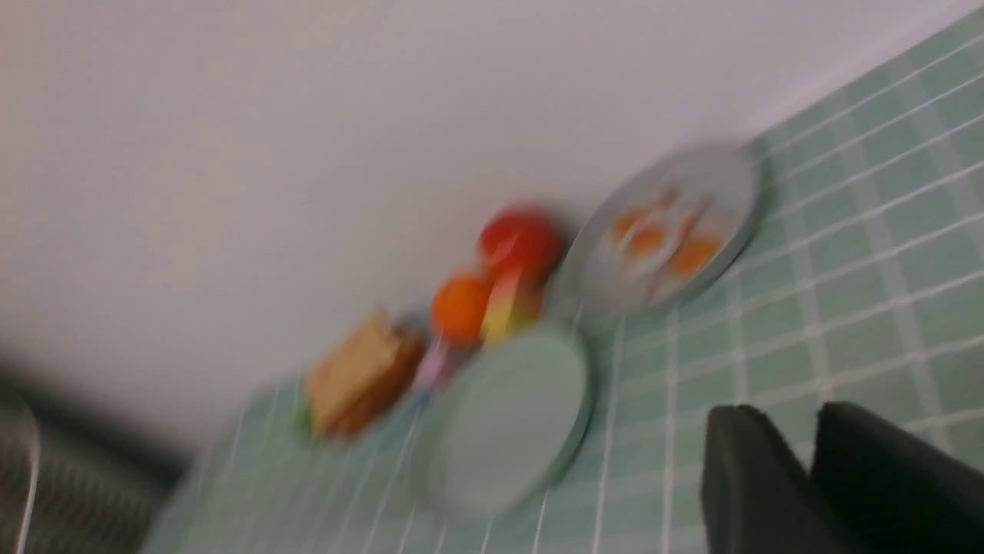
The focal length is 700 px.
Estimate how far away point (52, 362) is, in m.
1.005
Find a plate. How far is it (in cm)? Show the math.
Pixel: (507, 418)
Opposite edges: (430, 509), (581, 347)
Apparent size = sqrt((581 - 430)^2 + (509 - 347)^2) = 221 px
Actual size: about 17.6 cm
Distance = focal length * actual size / apparent size = 700 * 17.6 / 221 = 55.7 cm
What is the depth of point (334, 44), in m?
0.581
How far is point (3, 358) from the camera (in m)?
1.027
